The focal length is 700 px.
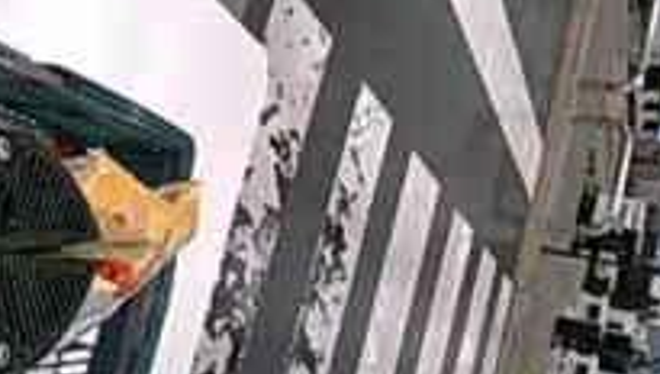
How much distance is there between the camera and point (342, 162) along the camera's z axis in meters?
2.786

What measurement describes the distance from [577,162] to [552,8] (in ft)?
7.954

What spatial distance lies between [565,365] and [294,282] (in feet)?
23.186

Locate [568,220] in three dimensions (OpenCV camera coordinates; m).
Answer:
(2.539, 0.372, 7.536)

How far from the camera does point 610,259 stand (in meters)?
8.734

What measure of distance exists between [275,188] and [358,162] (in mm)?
667

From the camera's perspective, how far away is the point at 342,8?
262.5 centimetres

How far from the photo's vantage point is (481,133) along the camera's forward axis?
15.178 feet

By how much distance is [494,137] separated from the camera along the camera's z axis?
4939 mm

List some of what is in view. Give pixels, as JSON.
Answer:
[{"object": "yellow bag", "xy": [136, 207]}]

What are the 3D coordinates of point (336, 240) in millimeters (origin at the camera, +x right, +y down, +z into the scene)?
(25, 219, 2838)

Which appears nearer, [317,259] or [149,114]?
[149,114]

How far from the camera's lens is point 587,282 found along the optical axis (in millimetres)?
8812

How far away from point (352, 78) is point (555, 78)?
4.440 metres

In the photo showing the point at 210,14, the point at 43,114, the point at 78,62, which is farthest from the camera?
the point at 210,14

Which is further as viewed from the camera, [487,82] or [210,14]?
[487,82]

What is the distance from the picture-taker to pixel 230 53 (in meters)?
0.755

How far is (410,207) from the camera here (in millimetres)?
3586
